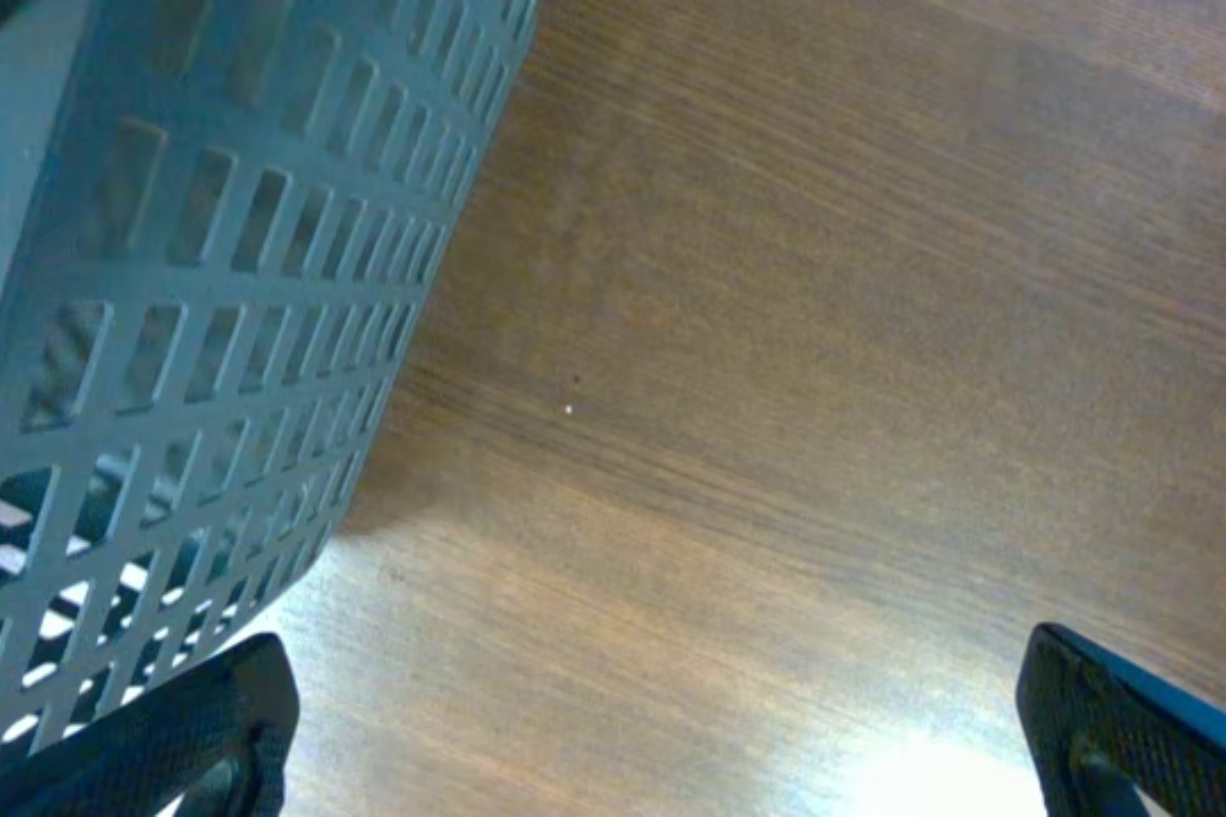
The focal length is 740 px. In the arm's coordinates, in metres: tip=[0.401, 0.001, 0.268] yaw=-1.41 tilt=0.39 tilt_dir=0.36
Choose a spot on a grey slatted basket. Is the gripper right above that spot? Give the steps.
Grey slatted basket: pixel (210, 155)
Spot straight below the gripper: (707, 435)
Error right in the image: about -0.100 m
Error up in the image: about 0.082 m
Image right, in the arm's axes = (cos(yaw), sin(yaw)) = (cos(-1.41), sin(-1.41)) = (0.160, -0.987)
Image up, in the arm's axes = (-sin(yaw), cos(yaw)) = (0.987, 0.160)
Move = error right * image right + error up * image up = -0.100 * (0.160, -0.987) + 0.082 * (0.987, 0.160) = (0.065, 0.112) m
Target = tip + move = (0.401, 0.001) + (0.065, 0.112) = (0.466, 0.113) m
Length of the move = sqrt(0.065^2 + 0.112^2) = 0.129 m
Lined up (within 0.02 m)? 0.129 >= 0.02, so no
